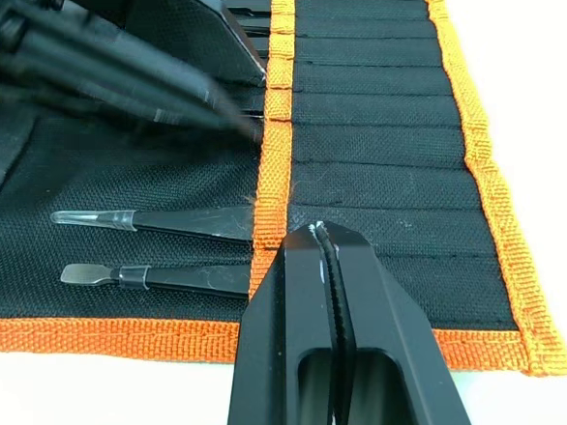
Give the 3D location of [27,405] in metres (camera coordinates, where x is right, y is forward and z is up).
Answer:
(-0.065, 0.095, -0.049)

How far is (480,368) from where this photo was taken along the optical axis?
0.09m

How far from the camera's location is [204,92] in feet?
0.36

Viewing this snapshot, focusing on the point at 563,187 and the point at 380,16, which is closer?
the point at 563,187

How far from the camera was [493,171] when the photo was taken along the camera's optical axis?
4.81 inches

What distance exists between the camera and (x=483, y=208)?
0.12 metres

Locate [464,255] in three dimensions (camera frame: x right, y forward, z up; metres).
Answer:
(0.052, 0.108, -0.012)

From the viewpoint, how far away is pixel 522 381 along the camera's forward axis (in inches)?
3.69

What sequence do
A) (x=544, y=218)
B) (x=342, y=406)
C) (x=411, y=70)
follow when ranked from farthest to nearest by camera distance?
(x=411, y=70), (x=544, y=218), (x=342, y=406)

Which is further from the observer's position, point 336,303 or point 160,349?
point 160,349

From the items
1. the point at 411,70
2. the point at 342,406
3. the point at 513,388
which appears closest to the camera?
the point at 342,406

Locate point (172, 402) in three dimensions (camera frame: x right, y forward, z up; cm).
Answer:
(-2.8, 9.5, -4.8)

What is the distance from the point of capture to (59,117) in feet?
0.45

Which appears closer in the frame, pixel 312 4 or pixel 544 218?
pixel 544 218

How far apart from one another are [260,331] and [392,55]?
0.449ft

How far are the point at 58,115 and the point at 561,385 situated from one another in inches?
6.81

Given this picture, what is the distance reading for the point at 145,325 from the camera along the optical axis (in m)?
0.10

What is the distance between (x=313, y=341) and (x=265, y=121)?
92 mm

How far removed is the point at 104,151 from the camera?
0.13m

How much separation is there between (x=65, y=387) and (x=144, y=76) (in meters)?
0.09

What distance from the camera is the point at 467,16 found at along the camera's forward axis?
0.17 metres

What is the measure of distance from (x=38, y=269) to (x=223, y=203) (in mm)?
57

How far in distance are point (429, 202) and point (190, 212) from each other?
73mm
